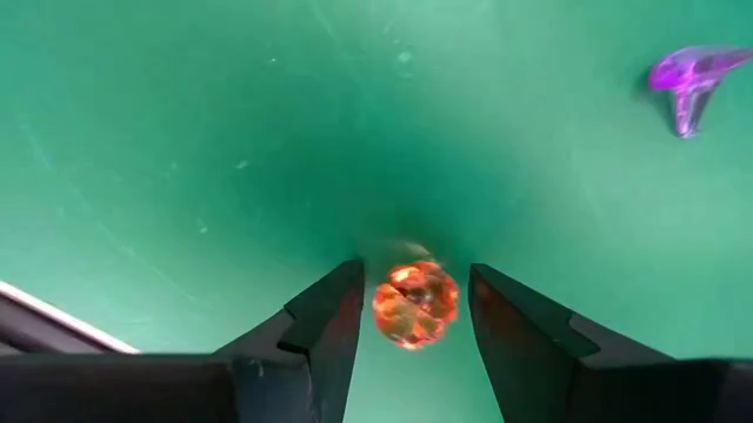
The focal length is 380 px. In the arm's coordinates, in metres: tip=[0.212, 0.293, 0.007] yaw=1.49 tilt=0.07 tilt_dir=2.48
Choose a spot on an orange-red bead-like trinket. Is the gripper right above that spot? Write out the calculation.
Orange-red bead-like trinket: at (414, 303)
Going straight down, the gripper lands at: (418, 278)
Error right in the picture ≈ -0.002 m
Error up in the picture ≈ -0.003 m
Picture right, in the arm's axes = (cos(yaw), sin(yaw)) = (cos(1.49), sin(1.49)) = (0.081, 0.997)
Picture up, in the arm's axes = (-sin(yaw), cos(yaw)) = (-0.997, 0.081)
Move = error right · picture right + error up · picture up = -0.002 · (0.081, 0.997) + (-0.003) · (-0.997, 0.081) = (0.003, -0.002) m
Target = tip + move = (0.212, 0.293) + (0.003, -0.002) = (0.215, 0.291) m
Length of the move = √(0.003² + (-0.002)²) = 0.004 m
Lined up (within 0.02 m)? 0.004 < 0.02, so yes
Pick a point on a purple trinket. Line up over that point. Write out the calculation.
Purple trinket: at (688, 73)
Going straight down, the gripper lands at: (418, 278)
Error right in the picture ≈ 0.065 m
Error up in the picture ≈ 0.055 m
Picture right, in the arm's axes = (cos(yaw), sin(yaw)) = (cos(1.49), sin(1.49)) = (0.081, 0.997)
Picture up, in the arm's axes = (-sin(yaw), cos(yaw)) = (-0.997, 0.081)
Move = error right · picture right + error up · picture up = 0.065 · (0.081, 0.997) + 0.055 · (-0.997, 0.081) = (-0.050, 0.069) m
Target = tip + move = (0.212, 0.293) + (-0.050, 0.069) = (0.162, 0.362) m
Length of the move = √((-0.050)² + 0.069²) = 0.085 m
Lined up to begin with (within 0.02 m)? 0.085 ≥ 0.02, so no
